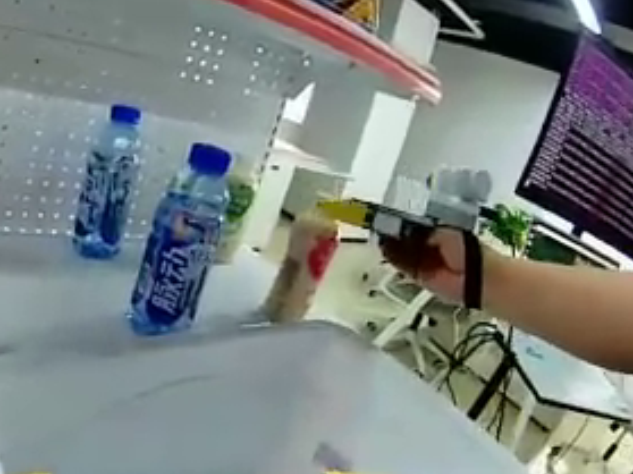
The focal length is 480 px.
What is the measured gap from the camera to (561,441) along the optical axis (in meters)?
2.679

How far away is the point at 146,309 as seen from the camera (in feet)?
1.492

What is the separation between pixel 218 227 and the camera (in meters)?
0.455

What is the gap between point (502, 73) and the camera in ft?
15.750

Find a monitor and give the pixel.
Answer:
(613,144)

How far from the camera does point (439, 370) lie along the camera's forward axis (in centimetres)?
281.7

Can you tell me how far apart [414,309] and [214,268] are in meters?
1.902

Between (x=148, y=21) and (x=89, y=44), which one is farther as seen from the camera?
(x=148, y=21)

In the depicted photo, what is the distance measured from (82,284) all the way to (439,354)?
9.076 ft

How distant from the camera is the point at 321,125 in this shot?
4.819 m

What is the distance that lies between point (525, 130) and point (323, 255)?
4728 mm

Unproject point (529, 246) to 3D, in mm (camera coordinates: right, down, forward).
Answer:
(471, 16, 971)

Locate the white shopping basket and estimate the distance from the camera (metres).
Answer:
[125, 404], 0.344 metres

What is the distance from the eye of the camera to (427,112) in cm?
537.5

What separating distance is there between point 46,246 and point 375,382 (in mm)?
455

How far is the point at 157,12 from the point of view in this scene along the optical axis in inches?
23.71

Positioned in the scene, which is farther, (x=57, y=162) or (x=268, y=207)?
(x=268, y=207)

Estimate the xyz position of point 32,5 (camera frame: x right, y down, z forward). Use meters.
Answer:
(-0.339, -0.304, 0.477)

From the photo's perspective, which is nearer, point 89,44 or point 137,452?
point 137,452
